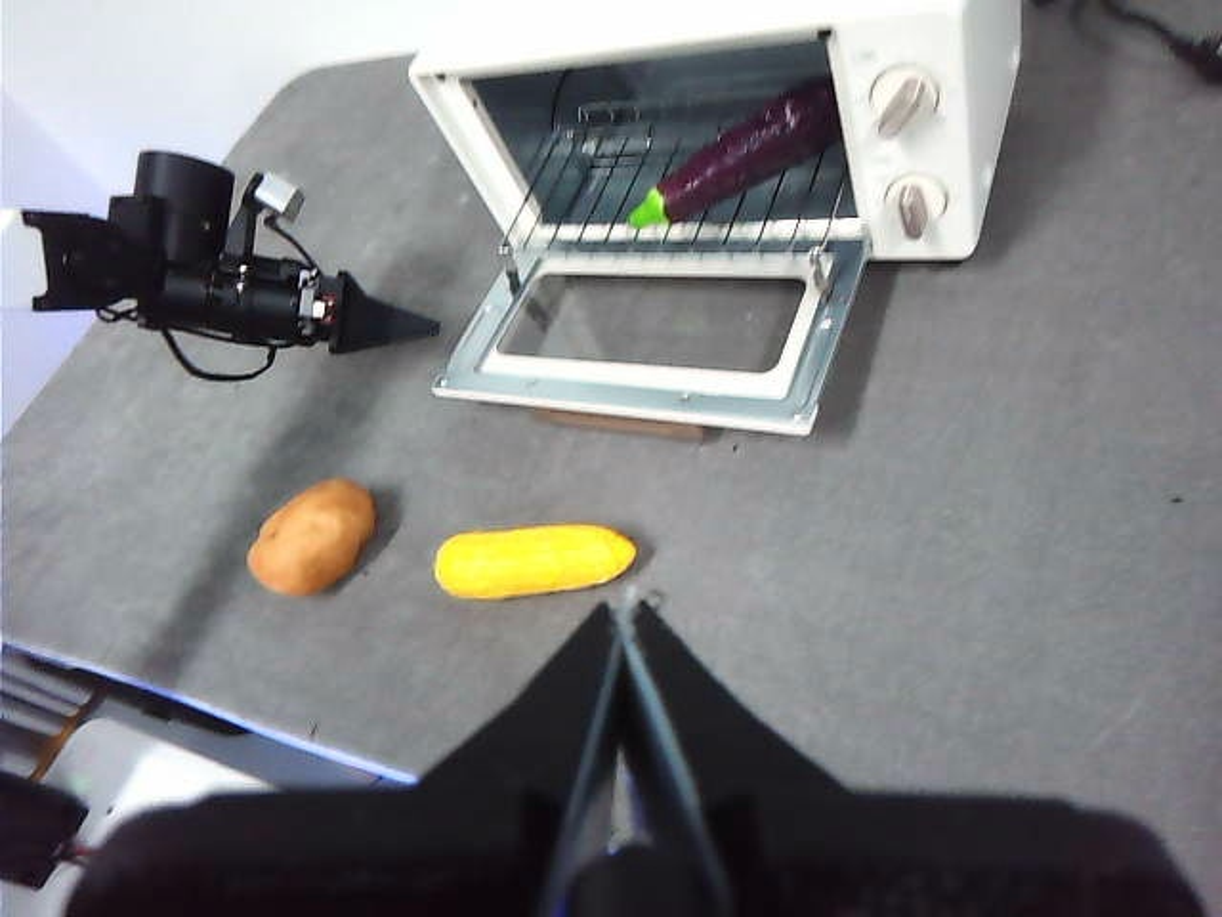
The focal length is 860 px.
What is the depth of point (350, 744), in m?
0.546
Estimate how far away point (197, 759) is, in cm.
58.3
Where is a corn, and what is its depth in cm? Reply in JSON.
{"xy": [541, 558], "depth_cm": 52.8}
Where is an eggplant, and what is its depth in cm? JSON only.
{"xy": [795, 125], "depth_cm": 54.5}
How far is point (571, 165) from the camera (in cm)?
72.9
